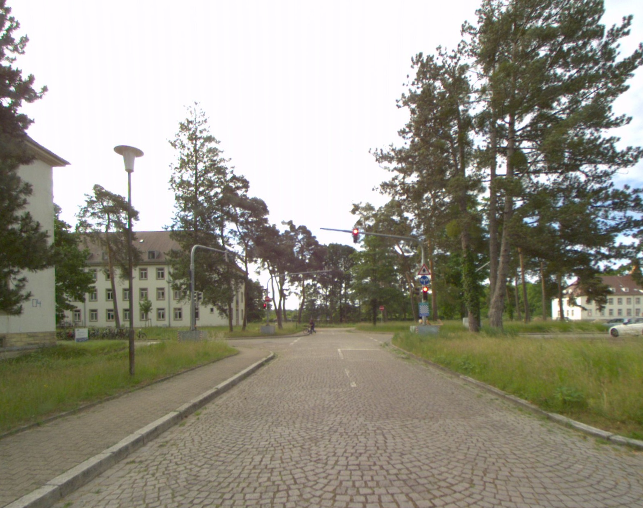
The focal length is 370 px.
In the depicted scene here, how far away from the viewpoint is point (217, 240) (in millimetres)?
37632

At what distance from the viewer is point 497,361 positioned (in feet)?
30.7

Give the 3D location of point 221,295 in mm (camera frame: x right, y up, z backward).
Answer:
(-9380, -4006, -34797)

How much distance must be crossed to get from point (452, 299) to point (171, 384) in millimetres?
39919

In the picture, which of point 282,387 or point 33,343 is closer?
point 282,387

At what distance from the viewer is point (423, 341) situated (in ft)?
60.5

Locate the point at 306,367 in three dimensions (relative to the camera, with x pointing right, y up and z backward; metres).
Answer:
(-0.53, -4.01, -12.69)

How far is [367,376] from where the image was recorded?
10411 mm

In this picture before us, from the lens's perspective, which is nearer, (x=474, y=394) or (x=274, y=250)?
(x=474, y=394)

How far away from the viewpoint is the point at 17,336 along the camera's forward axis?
66.5 feet

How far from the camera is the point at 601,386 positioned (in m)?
7.24

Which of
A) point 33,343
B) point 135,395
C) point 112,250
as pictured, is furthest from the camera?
point 112,250

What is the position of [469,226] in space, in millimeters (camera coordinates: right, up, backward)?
(7792, 1335, -20304)

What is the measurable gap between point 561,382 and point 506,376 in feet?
6.25

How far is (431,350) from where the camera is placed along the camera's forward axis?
14.6 metres

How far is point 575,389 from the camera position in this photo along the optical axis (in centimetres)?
621

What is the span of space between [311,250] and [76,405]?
62.5 m

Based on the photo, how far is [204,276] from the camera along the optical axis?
35.8m

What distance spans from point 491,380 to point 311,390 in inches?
168

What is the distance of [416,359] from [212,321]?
53.4 m

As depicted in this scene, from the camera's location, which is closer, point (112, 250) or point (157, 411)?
point (157, 411)

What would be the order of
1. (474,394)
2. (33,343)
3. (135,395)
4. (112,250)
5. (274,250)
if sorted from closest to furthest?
(135,395) → (474,394) → (33,343) → (274,250) → (112,250)

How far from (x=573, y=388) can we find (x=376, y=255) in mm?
49457
